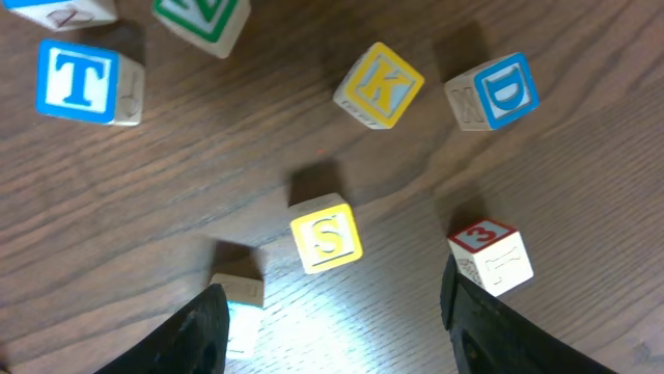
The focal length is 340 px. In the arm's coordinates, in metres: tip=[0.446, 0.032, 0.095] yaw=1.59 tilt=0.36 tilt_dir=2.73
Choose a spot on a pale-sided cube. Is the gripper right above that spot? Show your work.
Pale-sided cube: pixel (90, 81)
Where the gripper would land: (306, 242)
Error right in the image: about -0.091 m
Error up in the image: about 0.073 m
Image right, in the arm's axes = (cos(yaw), sin(yaw)) = (cos(1.59), sin(1.59)) = (-0.019, 1.000)
Image up, in the arm's axes = (-sin(yaw), cos(yaw)) = (-1.000, -0.019)
Move = error right * image right + error up * image up = -0.091 * (-0.019, 1.000) + 0.073 * (-1.000, -0.019) = (-0.071, -0.092) m
New position = tip + move = (0.446, 0.032) + (-0.071, -0.092) = (0.375, -0.060) m
Distance to move = sqrt((-0.071)^2 + (-0.092)^2) = 0.116 m
Lined up (within 0.02 m)? 0.116 >= 0.02, so no
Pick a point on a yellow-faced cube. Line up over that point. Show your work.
Yellow-faced cube: pixel (381, 84)
Where the gripper would land: (306, 242)
Error right in the image: about 0.035 m
Error up in the image: about 0.075 m
Image right, in the arm's axes = (cos(yaw), sin(yaw)) = (cos(1.59), sin(1.59)) = (-0.019, 1.000)
Image up, in the arm's axes = (-sin(yaw), cos(yaw)) = (-1.000, -0.019)
Move = error right * image right + error up * image up = 0.035 * (-0.019, 1.000) + 0.075 * (-1.000, -0.019) = (-0.076, 0.034) m
New position = tip + move = (0.446, 0.032) + (-0.076, 0.034) = (0.370, 0.066) m
Distance to move = sqrt((-0.076)^2 + 0.034^2) = 0.083 m
Lined up before the move (within 0.02 m)? 0.083 >= 0.02, so no
